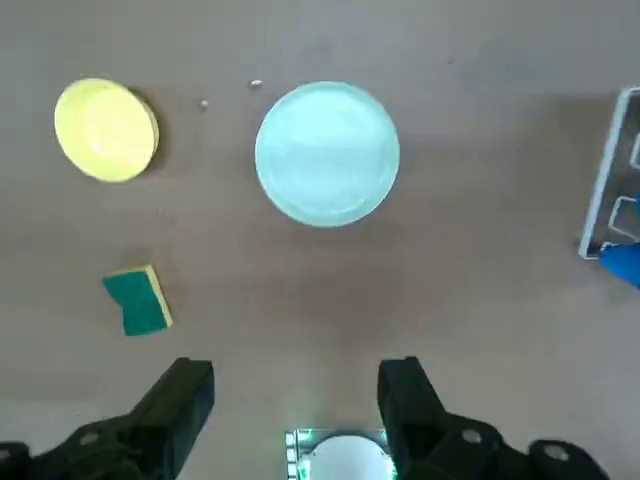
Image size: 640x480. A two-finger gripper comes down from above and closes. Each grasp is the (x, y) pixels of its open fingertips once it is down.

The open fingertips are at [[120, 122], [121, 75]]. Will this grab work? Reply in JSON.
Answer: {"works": true}

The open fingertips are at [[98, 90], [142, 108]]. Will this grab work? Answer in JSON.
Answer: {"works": false, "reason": "too_narrow"}

